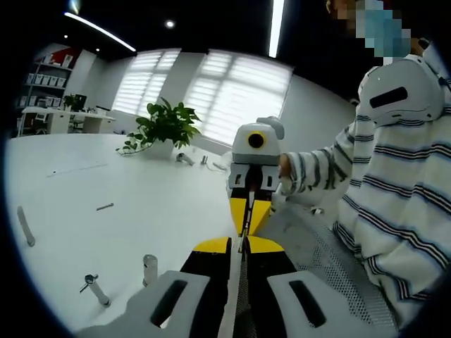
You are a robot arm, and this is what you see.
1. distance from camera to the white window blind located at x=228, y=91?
238.7 cm, roughly.
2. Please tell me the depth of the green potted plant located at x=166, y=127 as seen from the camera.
Its depth is about 76.7 cm.
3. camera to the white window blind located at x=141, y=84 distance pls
The depth is 258.7 cm.
